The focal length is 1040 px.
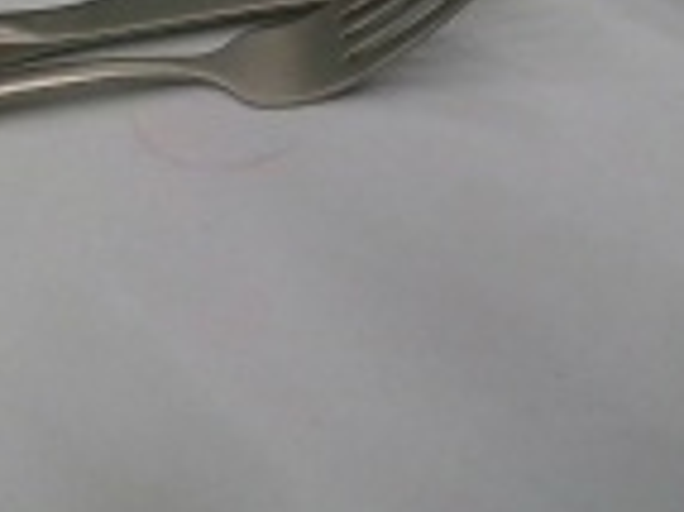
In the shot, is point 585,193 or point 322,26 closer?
point 585,193

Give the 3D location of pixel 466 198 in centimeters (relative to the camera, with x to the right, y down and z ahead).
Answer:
(2.1, -1.0, 17.3)

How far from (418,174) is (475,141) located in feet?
0.04

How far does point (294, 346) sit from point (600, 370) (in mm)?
45

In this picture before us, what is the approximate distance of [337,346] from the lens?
159 millimetres

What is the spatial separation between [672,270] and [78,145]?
0.10 meters

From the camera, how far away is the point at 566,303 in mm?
159

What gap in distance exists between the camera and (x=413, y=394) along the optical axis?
0.15 metres

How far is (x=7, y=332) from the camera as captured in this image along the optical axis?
0.544 ft

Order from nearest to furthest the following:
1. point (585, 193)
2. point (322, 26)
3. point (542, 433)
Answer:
1. point (542, 433)
2. point (585, 193)
3. point (322, 26)

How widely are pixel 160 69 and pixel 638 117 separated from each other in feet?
0.28

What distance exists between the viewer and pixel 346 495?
0.14 meters

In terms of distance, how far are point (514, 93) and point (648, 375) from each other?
0.06 meters

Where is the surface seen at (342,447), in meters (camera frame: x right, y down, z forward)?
(0.000, 0.027, 0.149)

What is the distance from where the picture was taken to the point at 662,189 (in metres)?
0.17

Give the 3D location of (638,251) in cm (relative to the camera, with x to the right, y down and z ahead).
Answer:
(4.6, -0.1, 16.4)

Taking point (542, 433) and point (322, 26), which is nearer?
point (542, 433)

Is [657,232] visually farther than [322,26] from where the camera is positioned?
No

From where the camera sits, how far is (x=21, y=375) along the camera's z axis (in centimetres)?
16.1

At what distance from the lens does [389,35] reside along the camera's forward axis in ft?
0.63

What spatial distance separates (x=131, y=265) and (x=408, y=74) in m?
0.06

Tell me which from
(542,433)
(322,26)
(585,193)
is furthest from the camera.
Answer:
(322,26)

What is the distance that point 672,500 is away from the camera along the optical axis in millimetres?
140
